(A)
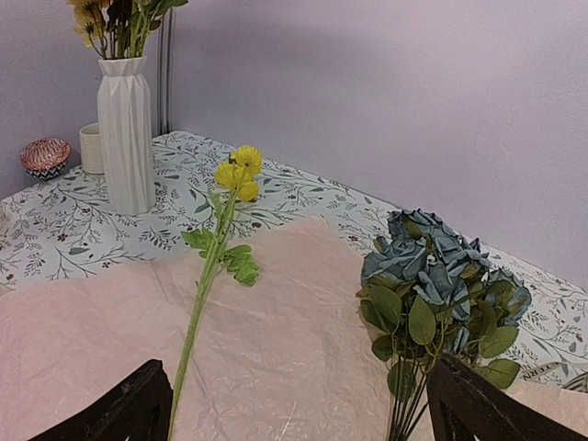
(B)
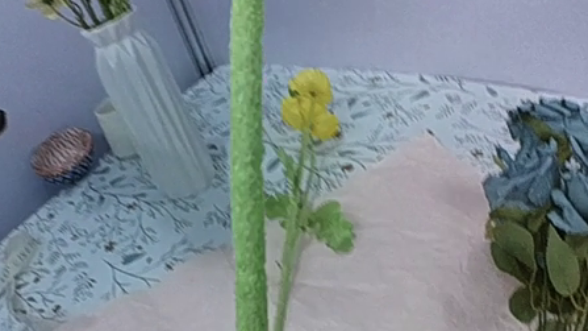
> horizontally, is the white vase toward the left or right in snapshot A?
left
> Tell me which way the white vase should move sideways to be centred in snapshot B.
right
